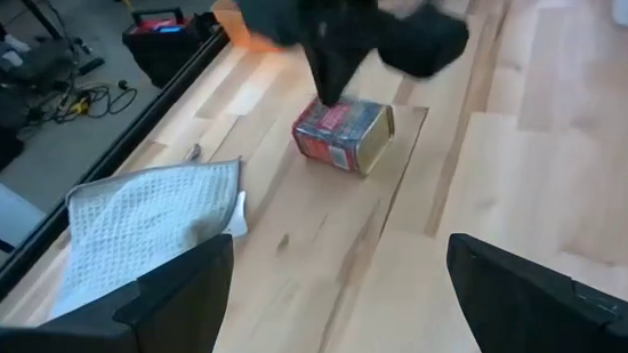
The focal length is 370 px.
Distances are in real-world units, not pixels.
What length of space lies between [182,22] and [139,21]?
1.146 feet

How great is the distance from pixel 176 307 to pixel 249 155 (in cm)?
37.4

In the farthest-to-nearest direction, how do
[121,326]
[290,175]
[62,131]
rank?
[62,131]
[290,175]
[121,326]

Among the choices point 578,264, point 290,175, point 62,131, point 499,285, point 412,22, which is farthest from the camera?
point 62,131

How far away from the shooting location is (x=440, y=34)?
237 millimetres

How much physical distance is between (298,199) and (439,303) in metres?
0.165

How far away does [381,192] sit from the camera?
1.167 ft

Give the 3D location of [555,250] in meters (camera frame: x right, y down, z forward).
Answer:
(0.184, 0.057, 0.281)

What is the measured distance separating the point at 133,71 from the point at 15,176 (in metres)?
1.049

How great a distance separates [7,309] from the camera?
381mm

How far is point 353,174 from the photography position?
37.9 cm

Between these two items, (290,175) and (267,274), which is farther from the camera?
(290,175)

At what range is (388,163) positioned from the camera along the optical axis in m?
0.376

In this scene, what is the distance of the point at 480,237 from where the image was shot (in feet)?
0.996

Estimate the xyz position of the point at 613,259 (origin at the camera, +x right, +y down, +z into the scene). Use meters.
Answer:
(0.217, 0.060, 0.267)

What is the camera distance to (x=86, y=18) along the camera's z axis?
12.181 ft

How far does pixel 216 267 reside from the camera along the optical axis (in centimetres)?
9.0

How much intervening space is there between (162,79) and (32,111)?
1.273m

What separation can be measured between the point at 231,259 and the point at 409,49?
191 mm

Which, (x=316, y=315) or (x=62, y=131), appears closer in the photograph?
(x=316, y=315)

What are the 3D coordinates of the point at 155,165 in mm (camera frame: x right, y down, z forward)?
(-204, -15, 472)

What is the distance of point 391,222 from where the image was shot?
333 mm
